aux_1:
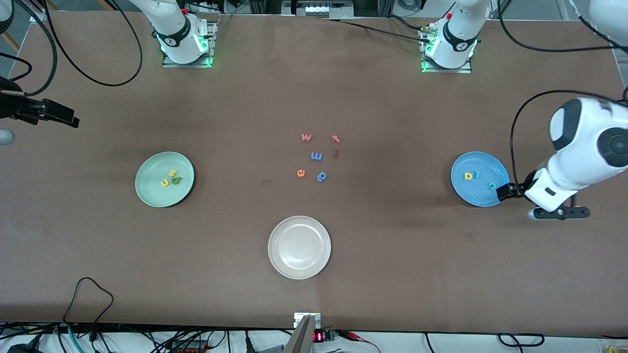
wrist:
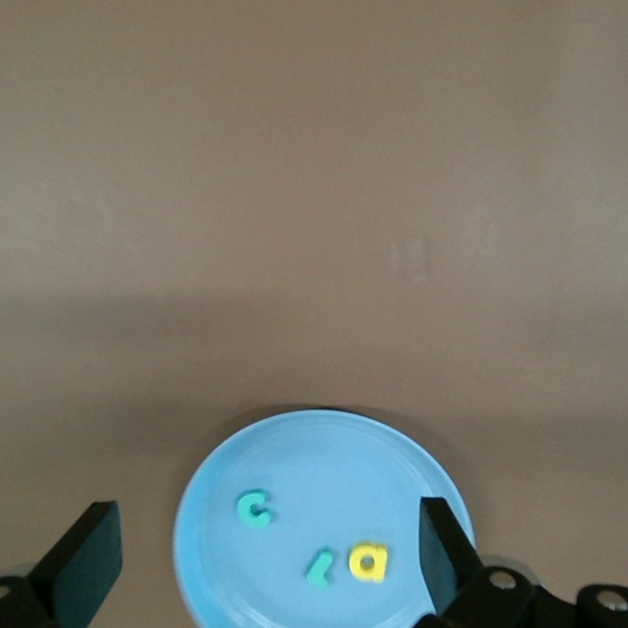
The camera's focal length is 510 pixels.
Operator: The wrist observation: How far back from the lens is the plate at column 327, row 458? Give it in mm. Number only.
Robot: 346
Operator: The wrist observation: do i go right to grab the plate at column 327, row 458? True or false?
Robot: true
